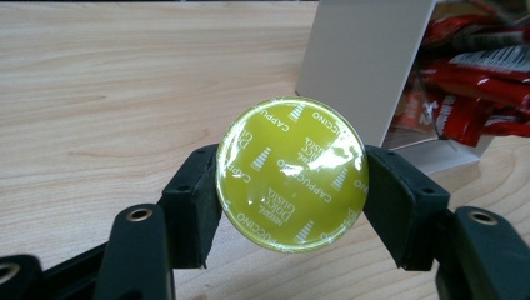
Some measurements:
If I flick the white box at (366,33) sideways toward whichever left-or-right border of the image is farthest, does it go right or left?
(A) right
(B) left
(B)
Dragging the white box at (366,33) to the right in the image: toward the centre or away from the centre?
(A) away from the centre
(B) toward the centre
(A)
